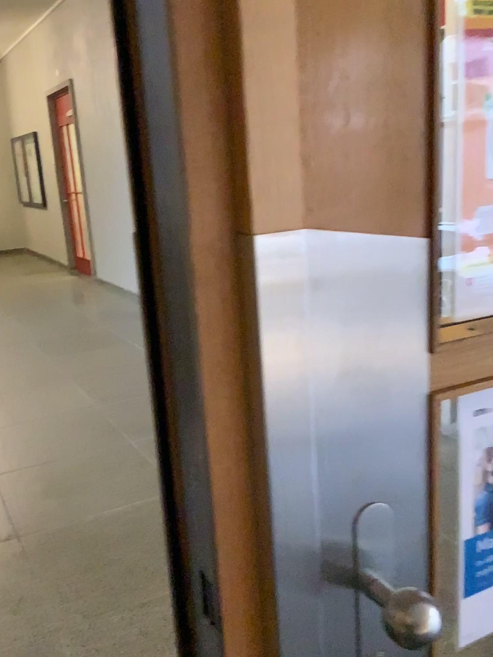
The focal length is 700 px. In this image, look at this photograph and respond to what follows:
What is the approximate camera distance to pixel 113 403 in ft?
14.0

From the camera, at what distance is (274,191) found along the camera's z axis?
20.8 inches

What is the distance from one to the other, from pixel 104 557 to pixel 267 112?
7.66ft

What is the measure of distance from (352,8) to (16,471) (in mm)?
3213

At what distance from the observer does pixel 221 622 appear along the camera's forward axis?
0.59 metres

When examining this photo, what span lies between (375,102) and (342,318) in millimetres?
174

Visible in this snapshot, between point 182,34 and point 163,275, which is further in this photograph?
point 163,275

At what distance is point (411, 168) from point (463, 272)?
131mm

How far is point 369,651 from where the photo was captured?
639 millimetres

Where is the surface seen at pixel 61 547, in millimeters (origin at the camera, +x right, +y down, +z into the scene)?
(-702, 831, 2637)

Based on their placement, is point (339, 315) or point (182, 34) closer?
point (182, 34)

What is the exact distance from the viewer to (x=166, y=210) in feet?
1.68

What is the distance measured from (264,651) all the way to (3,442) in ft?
11.2

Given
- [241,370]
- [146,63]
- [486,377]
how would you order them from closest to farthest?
[146,63] < [241,370] < [486,377]

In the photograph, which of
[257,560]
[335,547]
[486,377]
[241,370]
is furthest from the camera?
[486,377]

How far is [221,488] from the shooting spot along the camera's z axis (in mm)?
549

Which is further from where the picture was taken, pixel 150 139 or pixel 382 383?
pixel 382 383

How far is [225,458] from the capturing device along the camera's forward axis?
0.54 meters

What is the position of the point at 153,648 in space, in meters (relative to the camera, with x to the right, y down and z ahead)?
(-0.28, 0.95, 2.05)

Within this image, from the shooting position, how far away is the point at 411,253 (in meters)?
0.59

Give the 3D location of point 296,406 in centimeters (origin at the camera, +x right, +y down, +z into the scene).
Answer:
(4, 6, 57)

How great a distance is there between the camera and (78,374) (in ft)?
15.8

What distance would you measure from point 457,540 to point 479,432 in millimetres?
116
